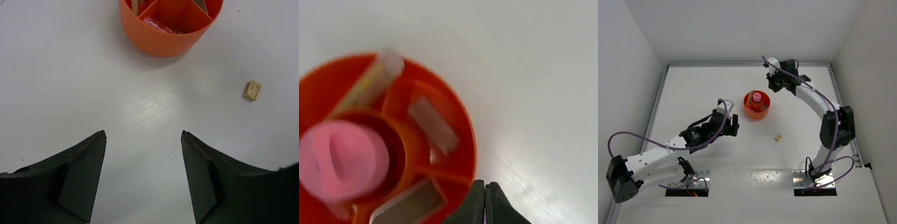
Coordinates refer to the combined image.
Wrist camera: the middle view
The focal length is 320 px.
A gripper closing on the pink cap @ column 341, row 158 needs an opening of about 0.046 m.
